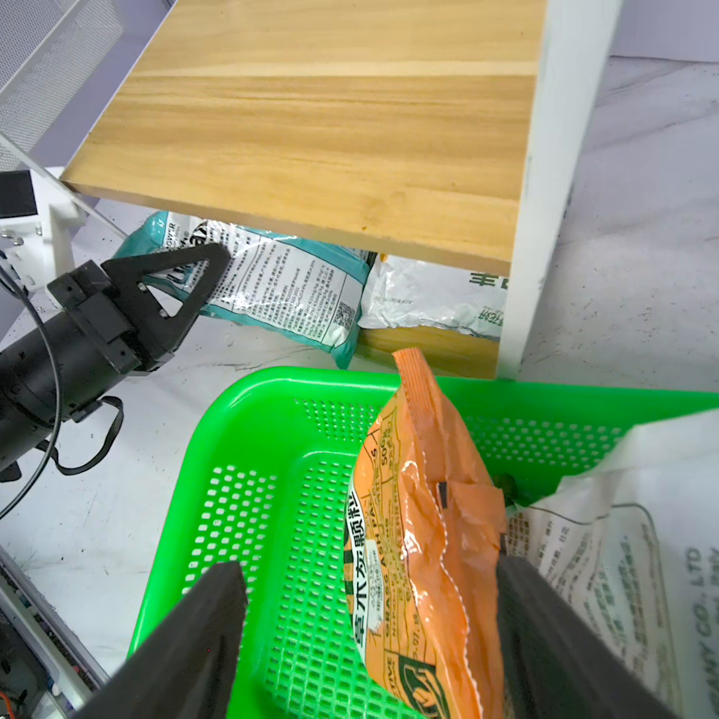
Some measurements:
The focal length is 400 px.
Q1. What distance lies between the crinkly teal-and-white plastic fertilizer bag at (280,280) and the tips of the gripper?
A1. About 249 millimetres.

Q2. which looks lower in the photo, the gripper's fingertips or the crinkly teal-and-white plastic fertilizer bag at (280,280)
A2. The gripper's fingertips.

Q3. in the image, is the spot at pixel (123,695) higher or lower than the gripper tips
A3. Lower.

